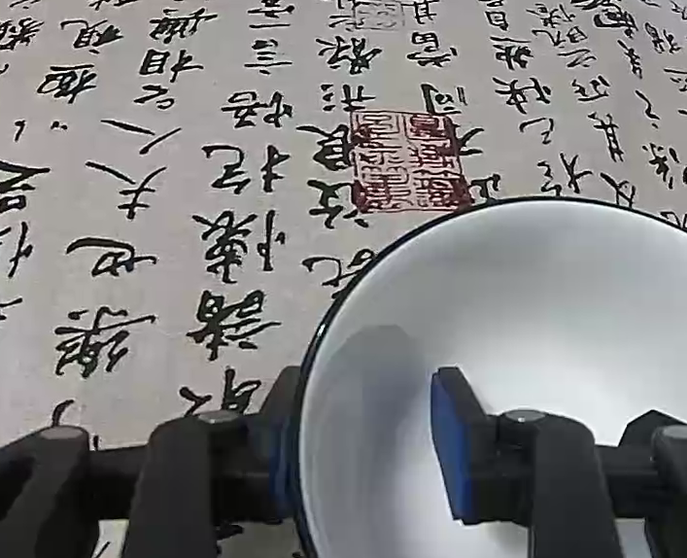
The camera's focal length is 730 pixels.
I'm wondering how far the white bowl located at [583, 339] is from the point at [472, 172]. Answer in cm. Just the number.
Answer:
9.4
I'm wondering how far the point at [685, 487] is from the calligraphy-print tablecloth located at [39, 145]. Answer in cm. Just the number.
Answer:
22.1
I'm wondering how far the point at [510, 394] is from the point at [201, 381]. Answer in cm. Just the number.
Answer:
7.9
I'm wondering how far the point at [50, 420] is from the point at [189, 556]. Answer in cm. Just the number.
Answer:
12.1
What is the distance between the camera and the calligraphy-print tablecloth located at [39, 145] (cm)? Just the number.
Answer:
23.1
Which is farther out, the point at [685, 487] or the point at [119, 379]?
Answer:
point at [119, 379]
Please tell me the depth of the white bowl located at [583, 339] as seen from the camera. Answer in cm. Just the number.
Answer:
16.8
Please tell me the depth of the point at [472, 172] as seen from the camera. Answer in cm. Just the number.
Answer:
24.6
